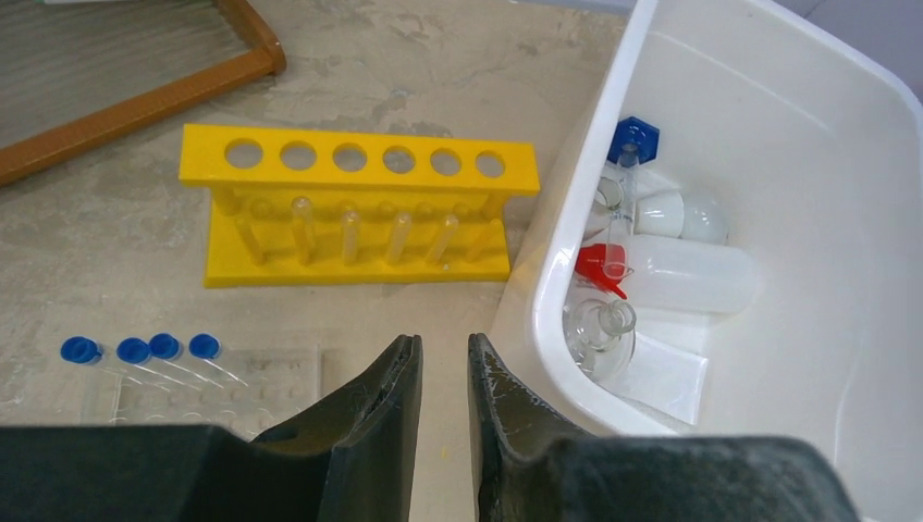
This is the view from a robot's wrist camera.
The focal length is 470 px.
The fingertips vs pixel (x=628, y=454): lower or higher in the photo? In the photo, the fingertips appear higher than pixel (x=628, y=454).
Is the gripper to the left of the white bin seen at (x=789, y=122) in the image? yes
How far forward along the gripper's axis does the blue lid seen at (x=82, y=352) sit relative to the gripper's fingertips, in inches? The blue lid seen at (x=82, y=352): 1.7 inches.
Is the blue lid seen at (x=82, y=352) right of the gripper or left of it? It's left for the blue lid seen at (x=82, y=352).
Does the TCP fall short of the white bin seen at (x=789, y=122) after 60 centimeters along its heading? no
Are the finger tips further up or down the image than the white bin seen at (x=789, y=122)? In the image, the finger tips appear further down.
